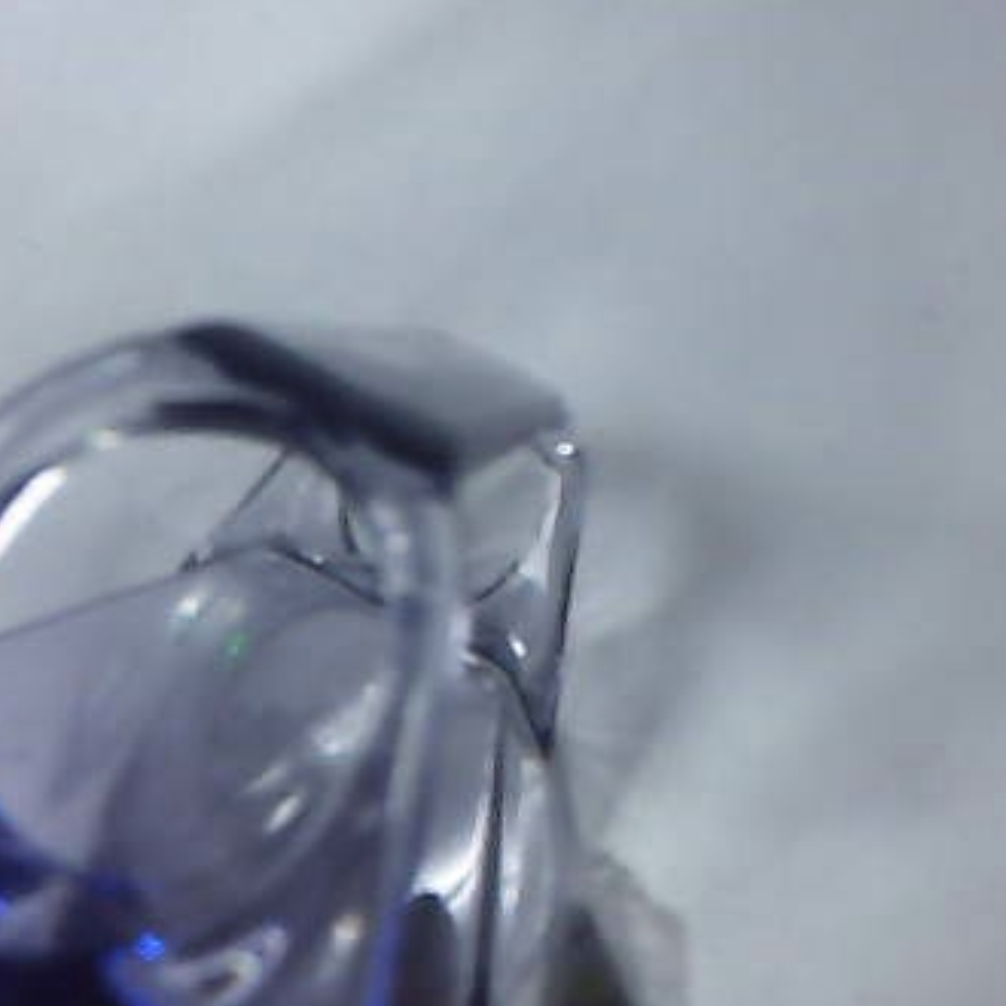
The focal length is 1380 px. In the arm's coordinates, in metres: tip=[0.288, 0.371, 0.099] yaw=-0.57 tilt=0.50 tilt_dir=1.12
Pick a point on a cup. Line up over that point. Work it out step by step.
Cup: pixel (178, 650)
Where the gripper would land: (589, 666)
Error right in the picture ≈ -0.048 m
Error up in the picture ≈ 0.000 m
Picture right, in the arm's axes = (cos(yaw), sin(yaw)) = (cos(-0.57), sin(-0.57)) = (0.842, -0.540)
Picture up, in the arm's axes = (-sin(yaw), cos(yaw)) = (0.540, 0.842)
Move = error right × picture right + error up × picture up = -0.048 × (0.842, -0.540) + 0.000 × (0.540, 0.842) = (-0.040, 0.026) m
New position = tip + move = (0.288, 0.371) + (-0.040, 0.026) = (0.248, 0.397) m
Distance to move = √((-0.040)² + 0.026²) = 0.048 m
Already lined up (within 0.02 m)? 0.048 ≥ 0.02, so no
